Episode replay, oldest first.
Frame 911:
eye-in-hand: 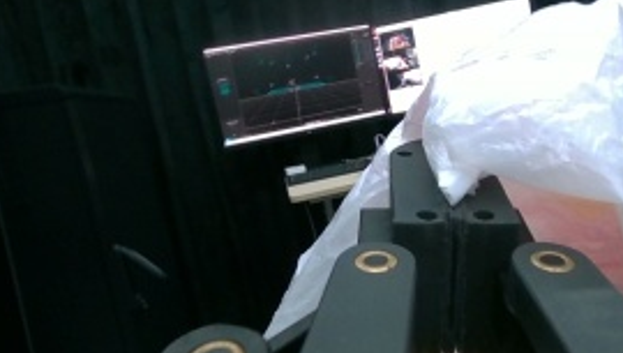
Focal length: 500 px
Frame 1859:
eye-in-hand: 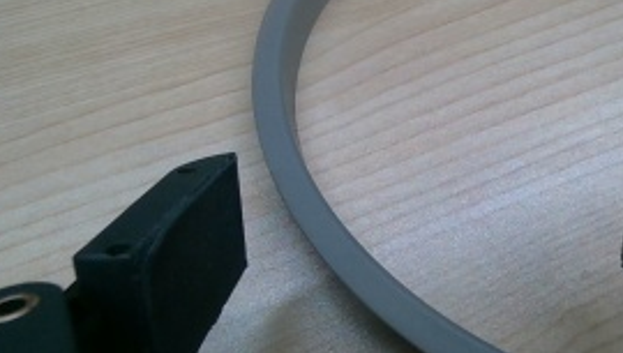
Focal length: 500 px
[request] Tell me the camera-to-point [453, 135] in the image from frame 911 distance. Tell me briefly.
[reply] It's 0.3 feet away.
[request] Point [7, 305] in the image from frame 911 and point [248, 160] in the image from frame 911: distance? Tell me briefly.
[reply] About 3.3 feet, straight-line.
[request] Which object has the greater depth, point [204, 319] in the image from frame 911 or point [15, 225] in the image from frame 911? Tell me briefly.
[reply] point [204, 319] in the image from frame 911
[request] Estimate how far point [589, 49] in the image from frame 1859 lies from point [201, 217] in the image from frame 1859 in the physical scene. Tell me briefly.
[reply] About 0.4 feet apart.
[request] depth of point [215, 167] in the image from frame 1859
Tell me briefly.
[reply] It's roughly 0.3 feet from the lens.
